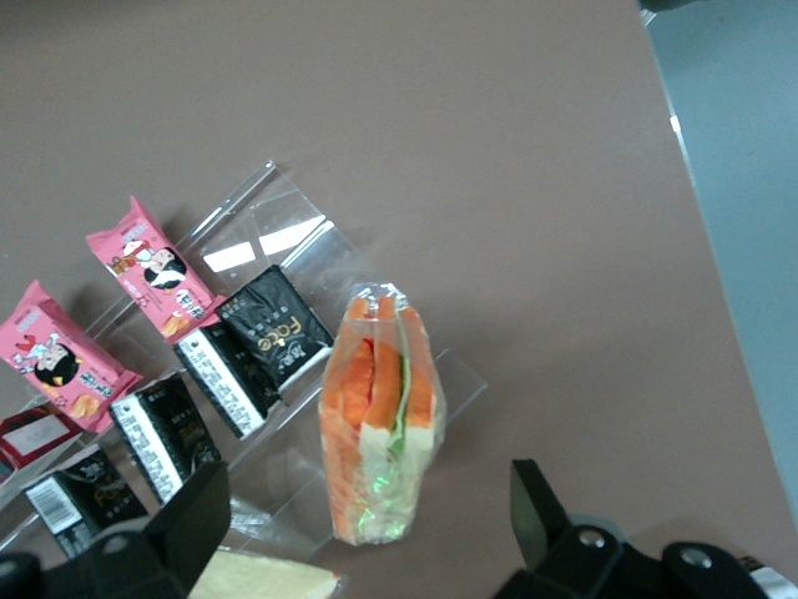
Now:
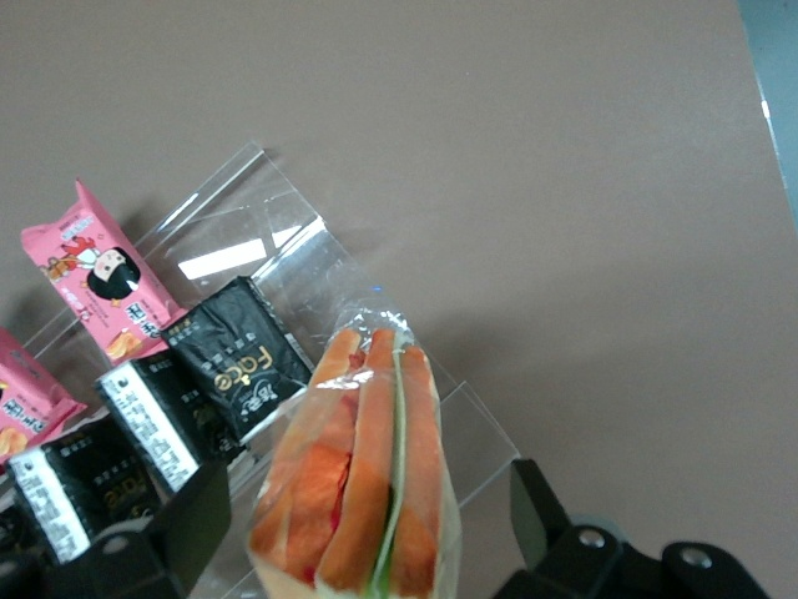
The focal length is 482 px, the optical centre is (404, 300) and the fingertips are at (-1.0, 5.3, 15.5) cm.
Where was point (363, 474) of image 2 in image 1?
[383, 376]
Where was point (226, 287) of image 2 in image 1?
[264, 273]
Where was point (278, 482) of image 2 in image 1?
[333, 379]
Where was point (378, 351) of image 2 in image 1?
[384, 309]
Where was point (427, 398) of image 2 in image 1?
[420, 336]
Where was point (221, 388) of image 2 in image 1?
[263, 349]
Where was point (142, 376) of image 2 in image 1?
[209, 338]
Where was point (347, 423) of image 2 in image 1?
[368, 352]
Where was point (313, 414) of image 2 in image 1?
[345, 347]
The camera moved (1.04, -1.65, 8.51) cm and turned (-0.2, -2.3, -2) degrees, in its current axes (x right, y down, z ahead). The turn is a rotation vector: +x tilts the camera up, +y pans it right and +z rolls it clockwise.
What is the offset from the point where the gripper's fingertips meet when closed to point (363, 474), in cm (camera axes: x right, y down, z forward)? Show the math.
In image 1: (383, 376)
Lens distortion: small
With the camera's turn undone = (383, 376) rotated by (0.2, 2.3, 2) degrees = (400, 374)
Parallax in y = 374 - 474 = -100 px
Pixels from centre = 374 - 300 = 74 px
Depth = (focal length * move down - pixels from centre * move ahead) / parallax = (482 * (-1.65) - 74 * 8.51) / (-100) = (-795.3 - 629.74) / (-100) = -1425.04 / (-100) = 14.3 cm
Right of the camera = (x - centre x) * depth / focal length = (363 - 404) * 14.3 / 482 = -1.2 cm
Down from the camera = (y - centre y) * depth / focal length = (474 - 300) * 14.3 / 482 = 5.2 cm
From the fingertips = (right, down, depth) - fingertips = (-1.2, 5.2, 14.3) - (-1.0, 5.3, 15.5) = (-0.2, -0.1, -1.2) cm
Would the fingertips close on that exact spot? yes
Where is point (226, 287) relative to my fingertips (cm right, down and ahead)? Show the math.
In image 1: (264, 273)
Lens distortion: small
With the camera's turn undone = (264, 273) rotated by (0.2, 2.3, 2) degrees = (286, 267)
Parallax in x = 286 - 226 = 60 px
Pixels from centre = 286 - 404 = -118 px
Depth = (focal length * move right - pixels from centre * move ahead) / parallax = (482 * 1.04 - (-118) * 8.51) / 60 = (501.28 - (-1004.18)) / 60 = 1505.46 / 60 = 25.1 cm
Right of the camera = (x - centre x) * depth / focal length = (226 - 404) * 25.1 / 482 = -9.3 cm
Down from the camera = (y - centre y) * depth / focal length = (287 - 300) * 25.1 / 482 = -0.7 cm
From the fingertips = (right, down, depth) - fingertips = (-9.3, -0.7, 25.1) - (-1.0, 5.3, 15.5) = (-8.3, -6.0, 9.6) cm
Would the fingertips close on that exact spot? no
